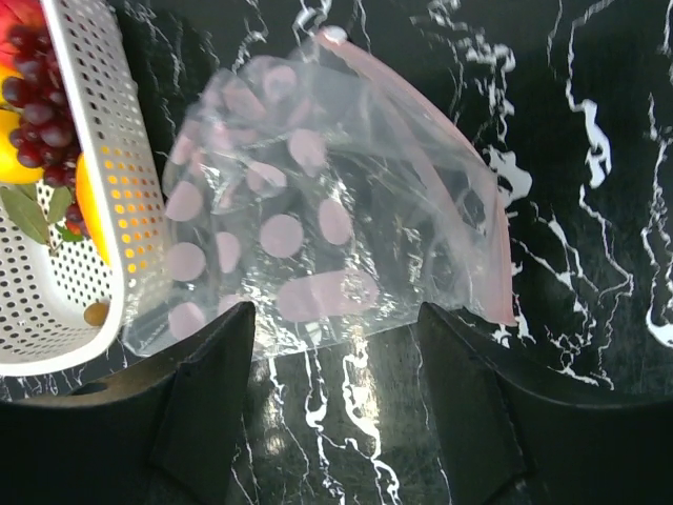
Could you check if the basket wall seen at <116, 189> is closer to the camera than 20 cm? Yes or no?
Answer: No
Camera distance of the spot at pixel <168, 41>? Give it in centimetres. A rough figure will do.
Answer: Around 36 cm
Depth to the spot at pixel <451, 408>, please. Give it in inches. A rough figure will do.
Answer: Around 4 in
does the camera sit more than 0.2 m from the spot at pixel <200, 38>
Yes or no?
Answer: Yes
